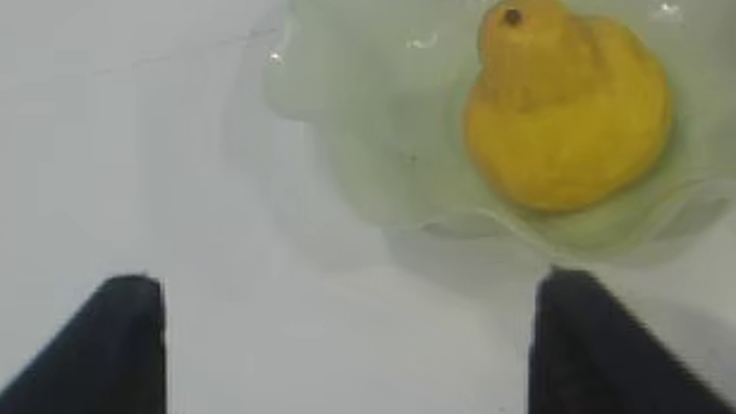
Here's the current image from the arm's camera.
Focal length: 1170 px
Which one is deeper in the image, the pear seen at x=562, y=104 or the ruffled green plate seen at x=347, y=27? ruffled green plate
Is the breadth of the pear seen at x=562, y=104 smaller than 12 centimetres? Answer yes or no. Yes.
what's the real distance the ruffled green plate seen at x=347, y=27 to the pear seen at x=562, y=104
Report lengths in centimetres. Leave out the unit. 11.6
